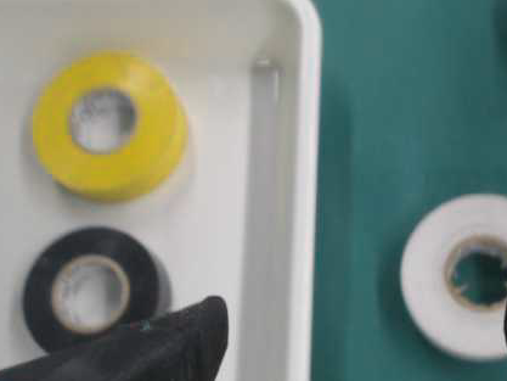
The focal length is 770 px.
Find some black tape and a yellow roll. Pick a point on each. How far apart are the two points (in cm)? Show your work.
Black tape: at (108, 242), depth ≈ 37.0 cm
Yellow roll: at (108, 84), depth ≈ 38.8 cm
Difference across the image ≈ 8.1 cm
Depth difference = 38.8 − 37.0 = 1.8 cm
Total distance = √(difference across the image² + depth difference²) = √(8.1² + 1.8²) = 8.3 cm
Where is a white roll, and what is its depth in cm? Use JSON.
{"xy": [491, 224], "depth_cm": 36.4}
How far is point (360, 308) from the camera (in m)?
0.378
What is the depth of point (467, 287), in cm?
37.0
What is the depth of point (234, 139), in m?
0.400
